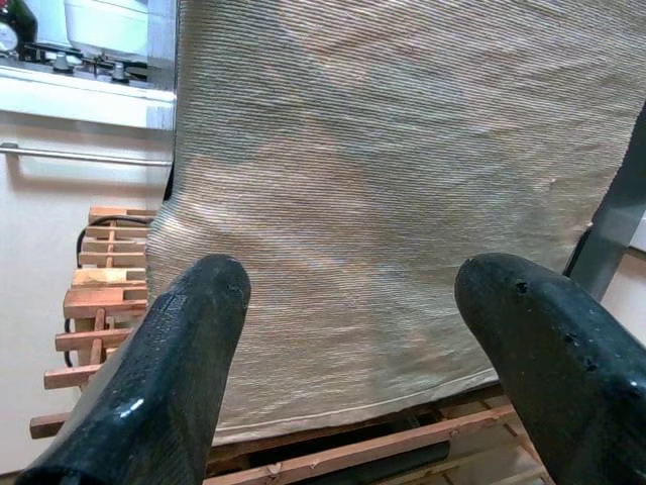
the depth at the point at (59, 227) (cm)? Somewhere near 59.5 cm.
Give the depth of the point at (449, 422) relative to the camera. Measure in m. 0.334 m from the camera.
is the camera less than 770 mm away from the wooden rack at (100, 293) yes
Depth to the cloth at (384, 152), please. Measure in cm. Maybe 21.1 cm.
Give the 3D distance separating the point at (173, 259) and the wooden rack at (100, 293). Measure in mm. Around 249 mm, point to point.
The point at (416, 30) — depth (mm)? Somewhere near 193 mm.
